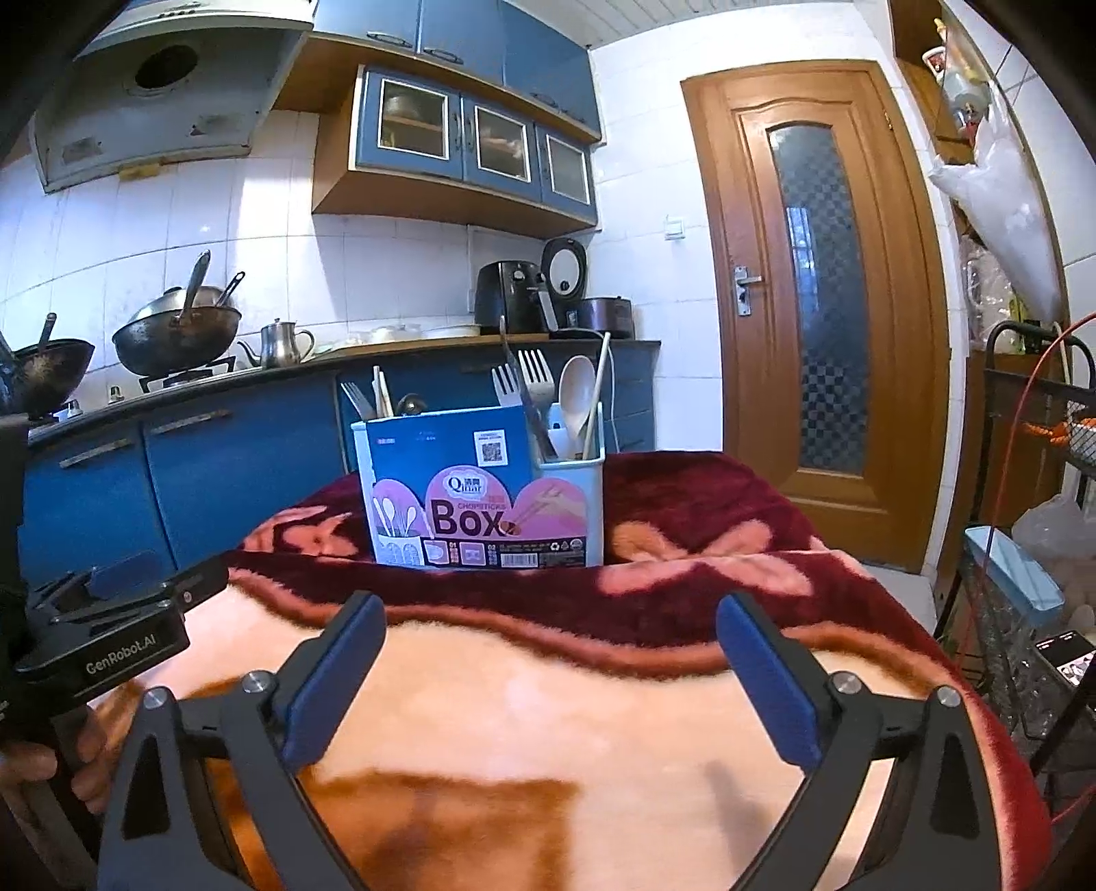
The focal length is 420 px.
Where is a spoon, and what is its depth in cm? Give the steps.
Pixel: (576, 382)
Edges: (569, 436), (581, 355)
Apparent size = sqrt((581 - 569)^2 + (436 - 355)^2) = 82 px
Real size: about 6.4 cm
Distance = focal length * real size / apparent size = 420 * 6.4 / 82 = 32.8 cm
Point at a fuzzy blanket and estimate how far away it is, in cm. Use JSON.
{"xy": [542, 728], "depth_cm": 15.3}
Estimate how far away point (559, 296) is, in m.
1.578
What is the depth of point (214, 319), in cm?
57.8
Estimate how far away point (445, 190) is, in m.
1.050
